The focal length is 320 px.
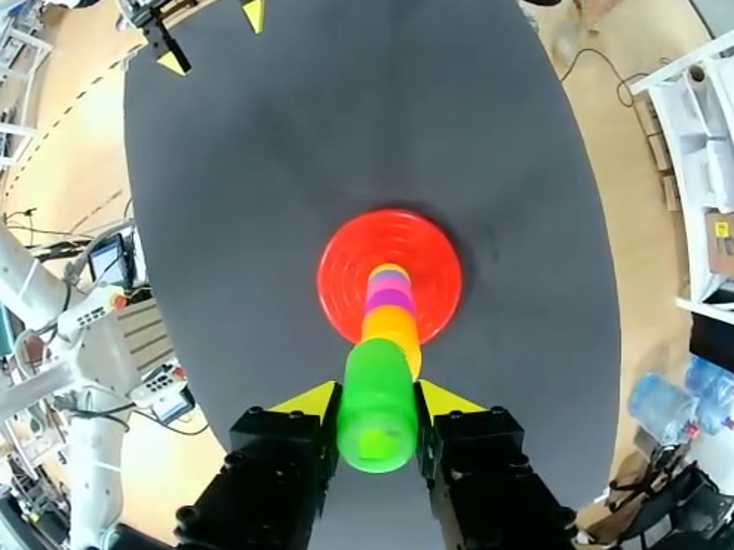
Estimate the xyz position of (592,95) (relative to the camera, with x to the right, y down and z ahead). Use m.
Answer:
(1.006, -0.823, 0.973)

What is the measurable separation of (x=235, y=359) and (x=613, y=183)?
4.947 ft

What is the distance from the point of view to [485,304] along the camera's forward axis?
37.6 cm

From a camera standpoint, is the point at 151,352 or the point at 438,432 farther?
the point at 151,352

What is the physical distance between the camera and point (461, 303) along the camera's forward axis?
1.240 ft

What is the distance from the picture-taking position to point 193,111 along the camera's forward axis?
0.374 m

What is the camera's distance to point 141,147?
387 mm

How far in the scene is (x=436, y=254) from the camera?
35.3cm

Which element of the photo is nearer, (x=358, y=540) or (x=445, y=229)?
(x=445, y=229)

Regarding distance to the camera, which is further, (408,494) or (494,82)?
(408,494)

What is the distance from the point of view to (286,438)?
0.080 meters

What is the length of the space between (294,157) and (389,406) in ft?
1.151

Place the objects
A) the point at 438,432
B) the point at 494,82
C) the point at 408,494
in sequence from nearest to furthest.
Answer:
the point at 438,432, the point at 494,82, the point at 408,494

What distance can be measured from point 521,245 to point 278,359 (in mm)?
355

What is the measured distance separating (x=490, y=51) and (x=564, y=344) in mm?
429

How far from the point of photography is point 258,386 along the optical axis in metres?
0.417

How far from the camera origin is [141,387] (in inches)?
18.92

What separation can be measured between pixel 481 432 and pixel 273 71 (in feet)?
1.517

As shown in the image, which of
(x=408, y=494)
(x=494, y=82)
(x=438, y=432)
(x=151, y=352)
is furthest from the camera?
(x=151, y=352)

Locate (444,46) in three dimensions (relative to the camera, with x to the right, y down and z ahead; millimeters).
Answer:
(99, -311, 334)

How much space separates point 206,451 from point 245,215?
5.331 ft

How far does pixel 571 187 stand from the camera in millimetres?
344

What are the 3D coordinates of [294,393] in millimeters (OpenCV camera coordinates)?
(-104, 167, 413)
